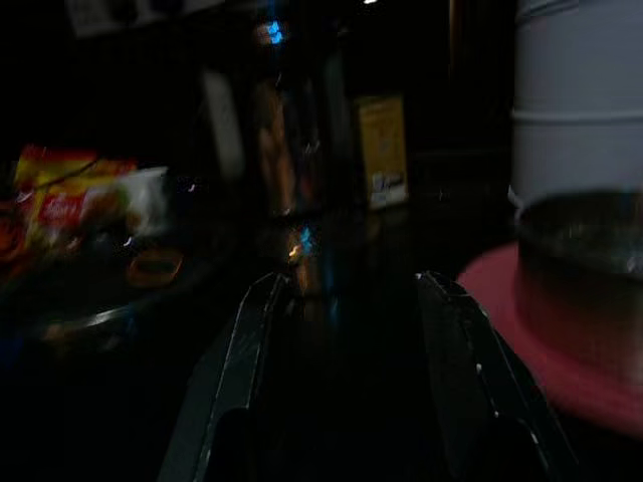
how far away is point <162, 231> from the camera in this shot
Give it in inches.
22.3 inches.
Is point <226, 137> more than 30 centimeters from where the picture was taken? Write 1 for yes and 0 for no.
1
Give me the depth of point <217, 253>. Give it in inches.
18.3 inches.
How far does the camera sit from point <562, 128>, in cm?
40.8 centimeters.
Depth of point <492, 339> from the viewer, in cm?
7.8 centimeters.
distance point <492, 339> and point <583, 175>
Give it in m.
0.409 meters.
